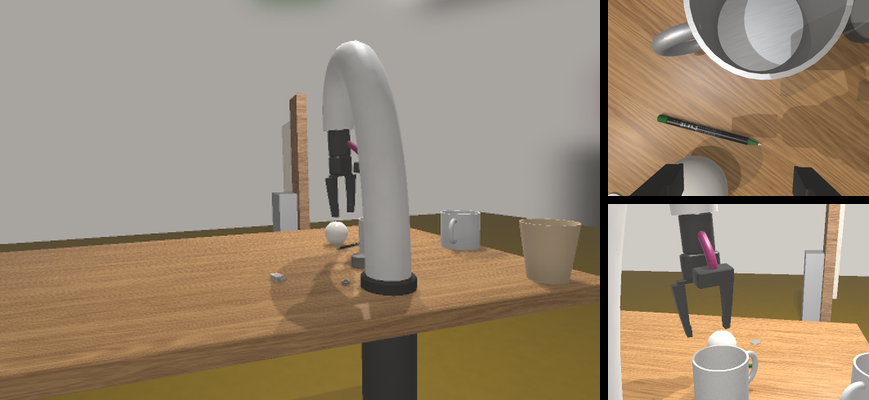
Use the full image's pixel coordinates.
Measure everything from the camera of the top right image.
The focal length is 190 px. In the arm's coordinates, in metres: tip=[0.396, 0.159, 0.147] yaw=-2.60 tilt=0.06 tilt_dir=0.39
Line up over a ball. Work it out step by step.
Ball: pixel (703, 177)
Spot straight below the gripper: (744, 128)
Offset right in the image ≈ -0.030 m
Offset up in the image ≈ -0.027 m
Image right, in the arm's axes = (cos(yaw), sin(yaw)) = (cos(-2.60), sin(-2.60)) = (-0.857, -0.516)
Image up, in the arm's axes = (-sin(yaw), cos(yaw)) = (0.516, -0.857)
Move = offset right × image right + offset up × image up = -0.030 × (-0.857, -0.516) + (-0.027) × (0.516, -0.857) = (0.012, 0.039) m
New position = tip + move = (0.396, 0.159) + (0.012, 0.039) = (0.408, 0.198) m
Length of the move = √(0.012² + 0.039²) = 0.041 m
Lined up before the move (within 0.02 m)? 0.041 ≥ 0.02, so no
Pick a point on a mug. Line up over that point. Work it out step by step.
Mug: pixel (758, 34)
Spot straight below the gripper: (744, 128)
Offset right in the image ≈ 0.010 m
Offset up in the image ≈ 0.090 m
Image right, in the arm's axes = (cos(yaw), sin(yaw)) = (cos(-2.60), sin(-2.60)) = (-0.857, -0.516)
Image up, in the arm's axes = (-sin(yaw), cos(yaw)) = (0.516, -0.857)
Move = offset right × image right + offset up × image up = 0.010 × (-0.857, -0.516) + 0.090 × (0.516, -0.857) = (0.038, -0.082) m
New position = tip + move = (0.396, 0.159) + (0.038, -0.082) = (0.434, 0.077) m
Length of the move = √(0.038² + (-0.082)²) = 0.090 m
Lined up before the move (within 0.02 m)? 0.090 ≥ 0.02, so no
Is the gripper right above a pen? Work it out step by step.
Pen: pixel (706, 130)
Spot straight below the gripper: (744, 128)
Offset right in the image ≈ -0.037 m
Offset up in the image ≈ -0.001 m
Image right, in the arm's axes = (cos(yaw), sin(yaw)) = (cos(-2.60), sin(-2.60)) = (-0.857, -0.516)
Image up, in the arm's axes = (-sin(yaw), cos(yaw)) = (0.516, -0.857)
Move = offset right × image right + offset up × image up = -0.037 × (-0.857, -0.516) + (-0.001) × (0.516, -0.857) = (0.031, 0.020) m
New position = tip + move = (0.396, 0.159) + (0.031, 0.020) = (0.427, 0.179) m
Length of the move = √(0.031² + 0.020²) = 0.037 m
Lined up (within 0.02 m)? 0.037 ≥ 0.02, so no
